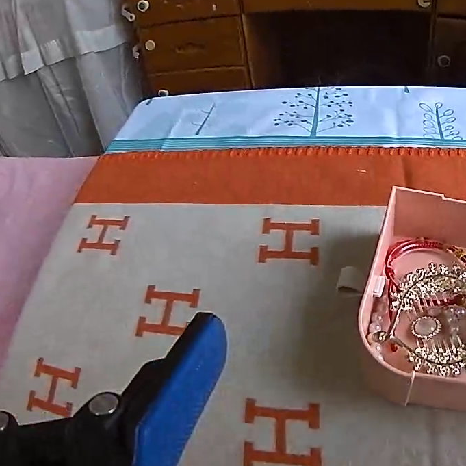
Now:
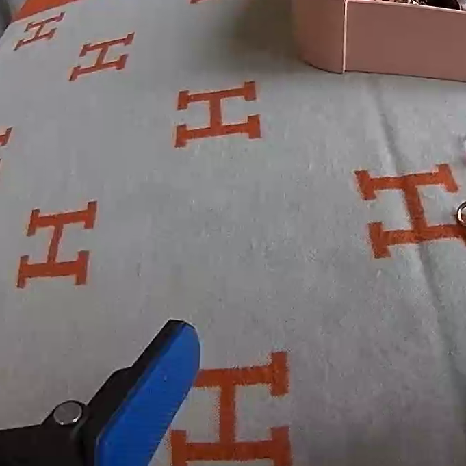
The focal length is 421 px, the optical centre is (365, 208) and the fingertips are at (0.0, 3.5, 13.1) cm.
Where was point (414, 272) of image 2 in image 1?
out of view
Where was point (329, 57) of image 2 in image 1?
[392, 393]
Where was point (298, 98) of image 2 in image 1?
[357, 434]
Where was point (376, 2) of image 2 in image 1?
[441, 376]
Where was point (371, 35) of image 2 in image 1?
[434, 390]
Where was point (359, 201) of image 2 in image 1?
out of view
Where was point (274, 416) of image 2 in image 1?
out of view
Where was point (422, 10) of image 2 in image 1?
out of view
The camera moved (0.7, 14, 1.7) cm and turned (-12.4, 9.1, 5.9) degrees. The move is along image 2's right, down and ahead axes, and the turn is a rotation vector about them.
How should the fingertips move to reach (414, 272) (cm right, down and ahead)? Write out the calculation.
Match in image 1: out of view, so can't triangulate
Estimated depth ≈ 16.8 cm
Right of the camera = (x - centre x) * depth / focal length = (414 - 365) * 16.8 / 421 = 2.0 cm
Down from the camera = (y - centre y) * depth / focal length = (272 - 208) * 16.8 / 421 = 2.6 cm
Offset = (right, down, depth) - fingertips = (2.0, 2.6, 16.8) - (0.0, 3.5, 13.1) = (2.0, -0.9, 3.7) cm
Would the fingertips close on that exact spot? no
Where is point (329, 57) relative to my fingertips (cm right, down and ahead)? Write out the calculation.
Match in image 1: (392, 393)
Lens distortion: too large to triangulate
Estimated depth ≈ 22.2 cm
Right of the camera ≈ -2.0 cm
Down from the camera ≈ -8.3 cm
Offset = (right, down, depth) - fingertips = (-2.0, -8.3, 22.2) - (0.0, 3.5, 13.1) = (-2.0, -11.8, 9.1) cm
Would the fingertips close on that exact spot? no
